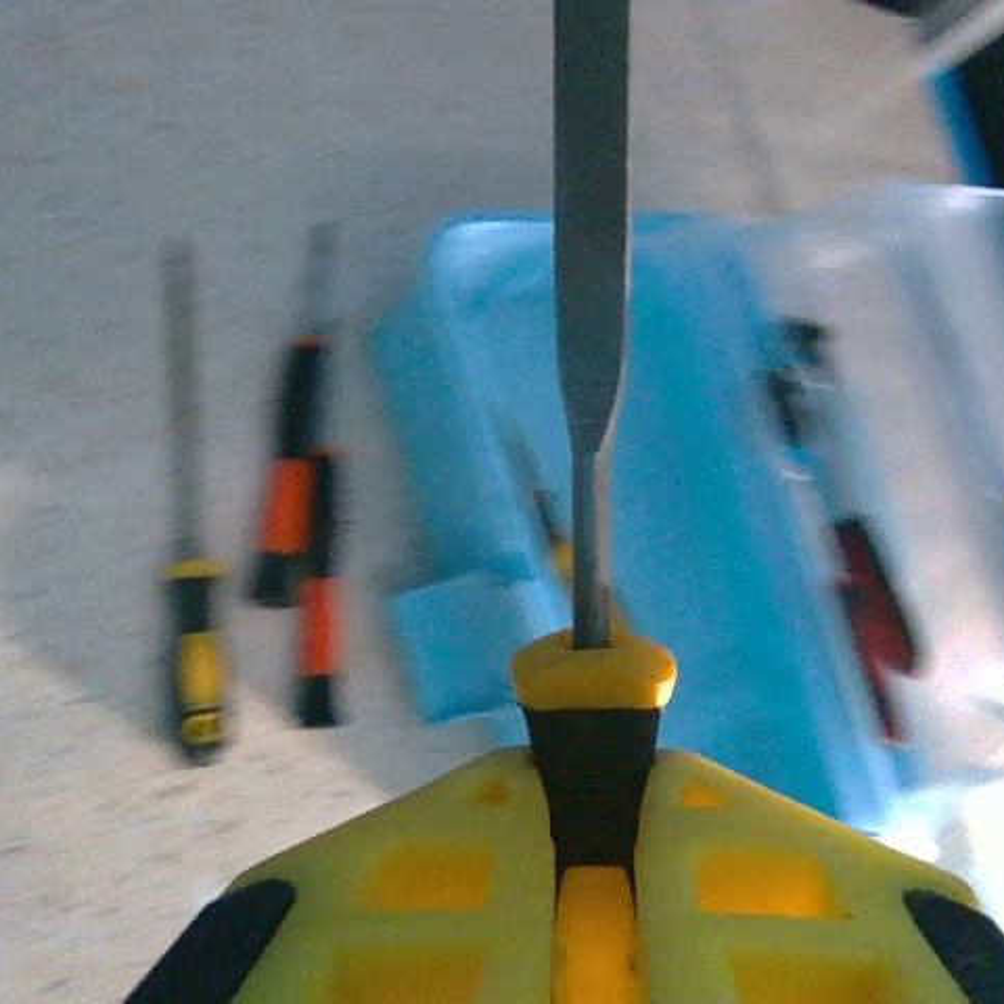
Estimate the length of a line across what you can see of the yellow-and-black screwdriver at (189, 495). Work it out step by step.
True size ≈ 17.2 cm
Opposite edges: (179, 241), (200, 763)
Size in pixels = √((200 - 179)² + (763 - 241)²) = 522 px
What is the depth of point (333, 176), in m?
0.317
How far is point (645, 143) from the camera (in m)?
0.432
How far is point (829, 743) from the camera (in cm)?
29.4
